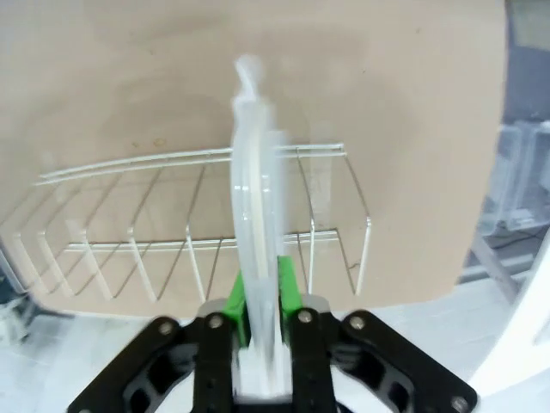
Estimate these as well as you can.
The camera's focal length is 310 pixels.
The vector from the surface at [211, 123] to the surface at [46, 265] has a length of 29 cm.
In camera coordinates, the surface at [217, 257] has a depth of 31 cm.
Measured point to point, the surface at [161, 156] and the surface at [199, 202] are 5 cm apart.
